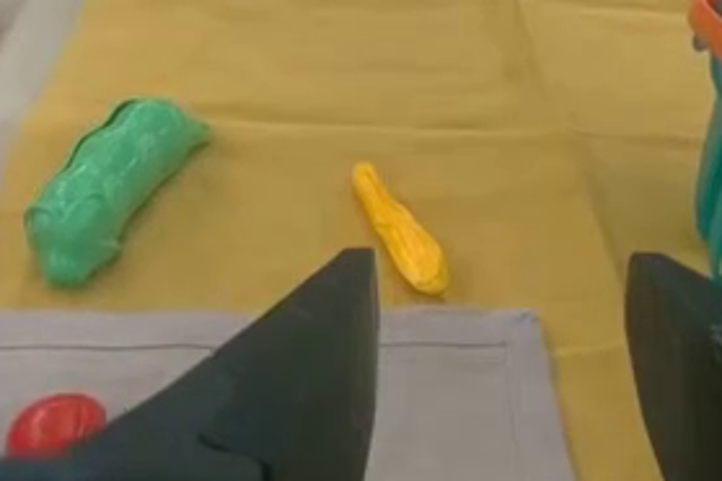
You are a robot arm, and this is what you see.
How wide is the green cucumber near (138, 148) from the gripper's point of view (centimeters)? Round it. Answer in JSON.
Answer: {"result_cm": 3}
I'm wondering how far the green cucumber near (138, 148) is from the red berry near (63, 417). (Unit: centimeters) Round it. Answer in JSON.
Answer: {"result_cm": 11}
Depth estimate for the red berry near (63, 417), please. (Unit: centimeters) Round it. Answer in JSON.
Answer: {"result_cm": 22}
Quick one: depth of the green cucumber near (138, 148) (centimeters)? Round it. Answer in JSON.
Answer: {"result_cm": 30}
